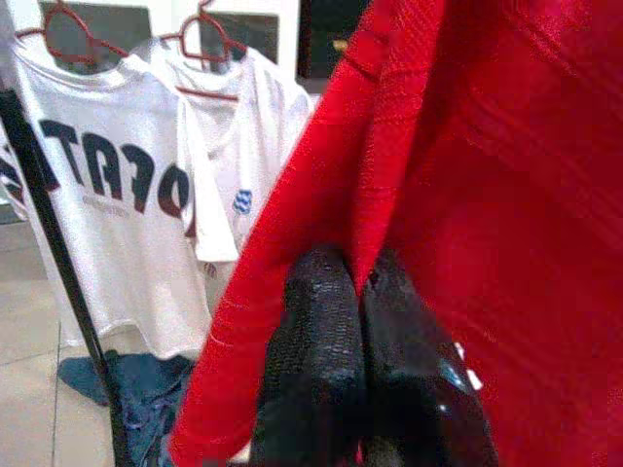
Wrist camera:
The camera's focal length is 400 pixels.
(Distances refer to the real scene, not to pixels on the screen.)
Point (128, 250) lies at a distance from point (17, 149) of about 21.7cm.
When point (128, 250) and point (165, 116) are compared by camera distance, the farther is point (128, 250).
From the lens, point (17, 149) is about 52.5cm away.
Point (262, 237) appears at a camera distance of 9.2cm.
